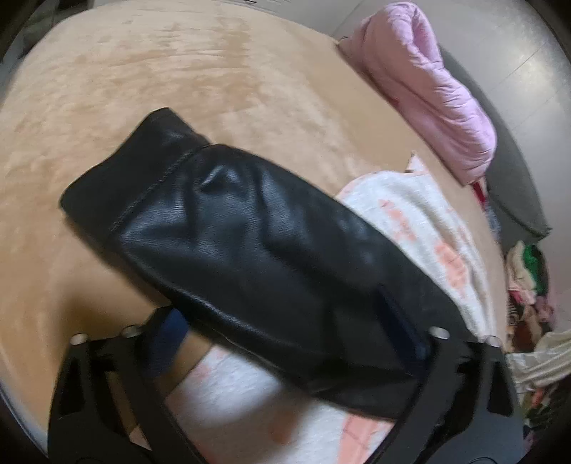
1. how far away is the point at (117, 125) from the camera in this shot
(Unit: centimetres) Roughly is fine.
13 cm
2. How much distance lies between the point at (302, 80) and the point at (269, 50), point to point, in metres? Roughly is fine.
0.12 m
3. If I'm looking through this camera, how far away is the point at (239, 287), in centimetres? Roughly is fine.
11 cm
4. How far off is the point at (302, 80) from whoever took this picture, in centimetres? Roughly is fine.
32 cm
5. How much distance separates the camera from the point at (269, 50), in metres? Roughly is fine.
0.34 m
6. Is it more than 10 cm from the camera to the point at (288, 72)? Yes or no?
yes
